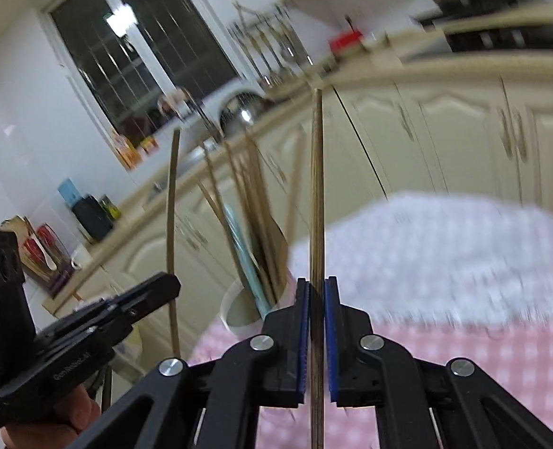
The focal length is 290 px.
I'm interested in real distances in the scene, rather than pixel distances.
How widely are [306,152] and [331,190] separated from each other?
232mm

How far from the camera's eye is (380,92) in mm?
918

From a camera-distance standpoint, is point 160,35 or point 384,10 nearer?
point 384,10

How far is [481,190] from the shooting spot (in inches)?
29.97

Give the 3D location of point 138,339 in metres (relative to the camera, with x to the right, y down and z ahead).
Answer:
(-0.656, 0.529, 1.175)

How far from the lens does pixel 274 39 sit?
152.0cm

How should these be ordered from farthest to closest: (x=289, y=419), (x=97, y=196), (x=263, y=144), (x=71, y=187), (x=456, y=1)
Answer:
(x=97, y=196), (x=71, y=187), (x=263, y=144), (x=456, y=1), (x=289, y=419)

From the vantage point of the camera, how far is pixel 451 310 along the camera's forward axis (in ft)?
0.791

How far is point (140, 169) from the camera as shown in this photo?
5.216 feet

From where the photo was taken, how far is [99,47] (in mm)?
1296

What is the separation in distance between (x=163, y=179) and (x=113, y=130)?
1.624 feet

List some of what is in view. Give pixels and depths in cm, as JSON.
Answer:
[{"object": "cup", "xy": [239, 305], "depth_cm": 29.4}, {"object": "table", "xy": [528, 347], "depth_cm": 16.4}]

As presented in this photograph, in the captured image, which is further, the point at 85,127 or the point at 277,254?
the point at 85,127

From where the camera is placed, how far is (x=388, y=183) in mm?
1346

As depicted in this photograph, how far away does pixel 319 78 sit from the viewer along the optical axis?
4.357 ft

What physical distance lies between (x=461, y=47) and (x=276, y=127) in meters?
0.780

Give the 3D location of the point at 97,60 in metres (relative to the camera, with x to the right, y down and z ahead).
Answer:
(-1.135, -0.957, 1.325)

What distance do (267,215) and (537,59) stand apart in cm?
62.2
